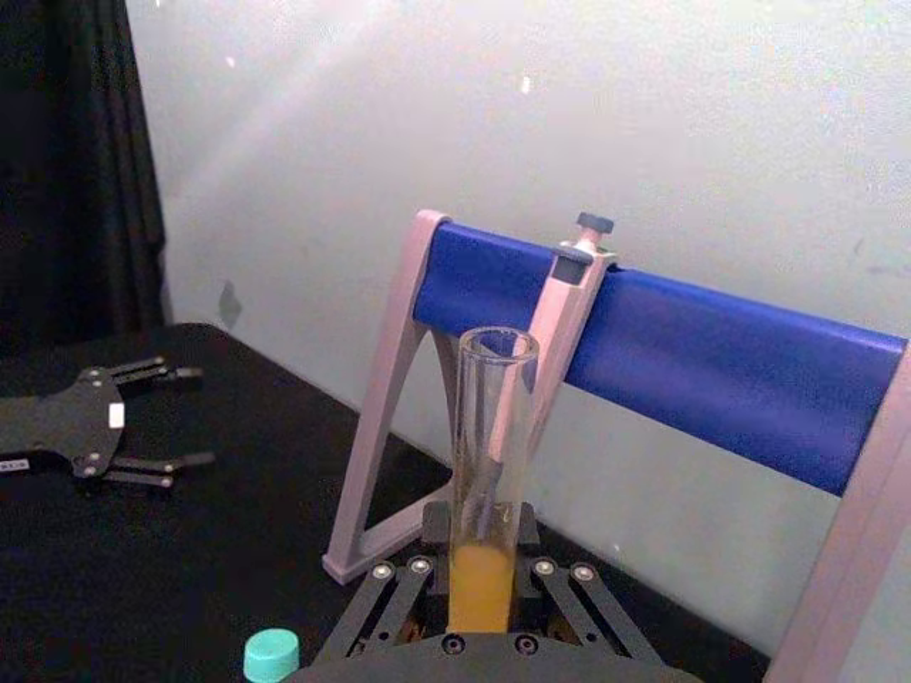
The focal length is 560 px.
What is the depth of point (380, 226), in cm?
56.9
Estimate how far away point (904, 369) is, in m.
0.212
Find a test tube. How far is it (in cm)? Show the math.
Pixel: (476, 501)
Opposite edges: (454, 477), (522, 482)
Apparent size = √((522 - 454)² + (482 - 477)²) = 68 px
Real size ≈ 1.5 cm
Distance = focal length · real size / apparent size = 560 · 1.5 / 68 = 12.4 cm
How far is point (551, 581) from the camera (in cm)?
13.3
